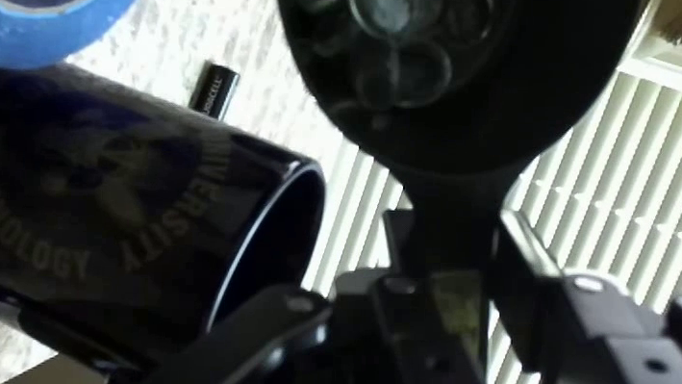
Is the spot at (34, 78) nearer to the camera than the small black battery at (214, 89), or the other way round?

The spot at (34, 78).

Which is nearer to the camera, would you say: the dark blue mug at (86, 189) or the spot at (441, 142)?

The spot at (441, 142).

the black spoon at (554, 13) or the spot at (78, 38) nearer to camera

The black spoon at (554, 13).

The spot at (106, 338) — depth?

Around 18 cm.

